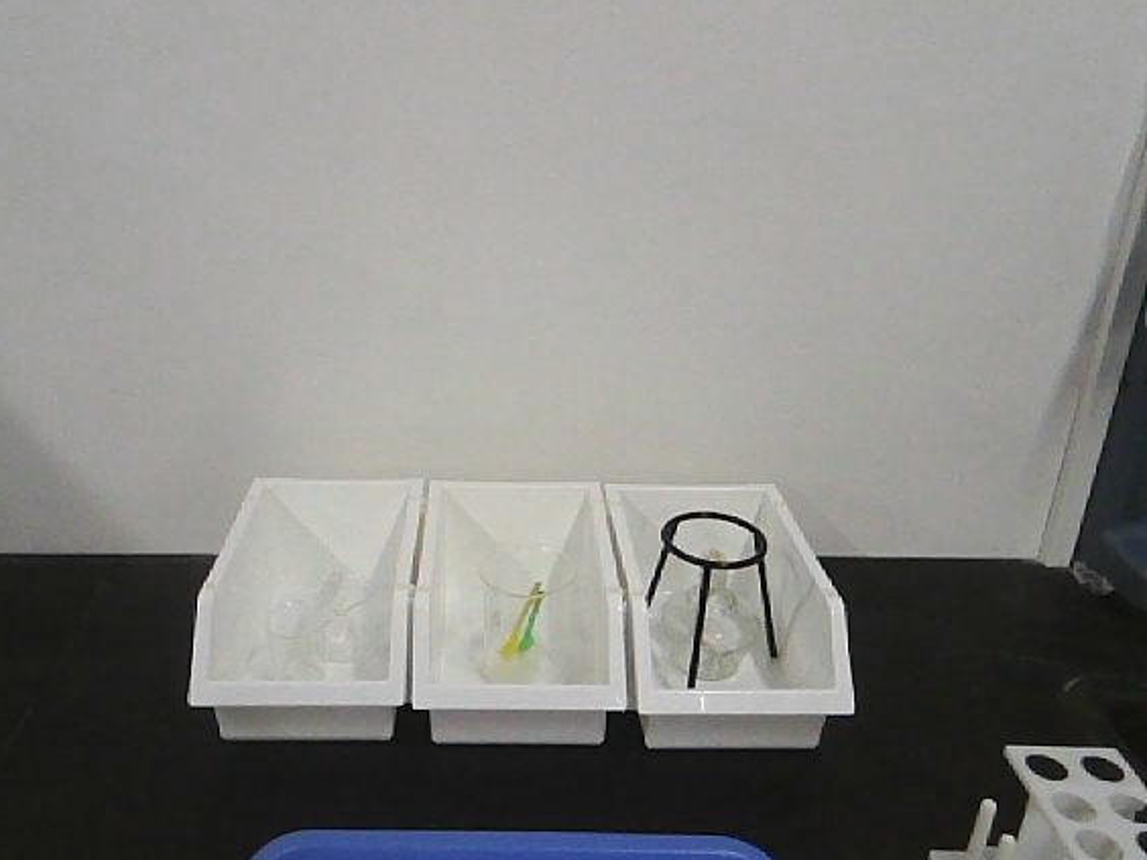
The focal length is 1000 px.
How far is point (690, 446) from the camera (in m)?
0.946
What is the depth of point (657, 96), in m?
0.824
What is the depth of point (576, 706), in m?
0.721
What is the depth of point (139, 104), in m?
0.833
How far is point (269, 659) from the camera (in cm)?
83.9
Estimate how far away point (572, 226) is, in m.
0.863
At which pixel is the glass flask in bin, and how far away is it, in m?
(722, 653), 0.831 m
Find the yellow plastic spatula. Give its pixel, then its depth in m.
(511, 645), 0.833 m
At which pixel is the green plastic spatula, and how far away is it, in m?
(529, 637), 0.837 m
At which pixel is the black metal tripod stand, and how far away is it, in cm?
(668, 549), 90.2 cm
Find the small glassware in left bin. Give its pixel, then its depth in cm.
(316, 637), 82.8 cm
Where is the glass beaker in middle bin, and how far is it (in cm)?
(523, 635), 81.9 cm
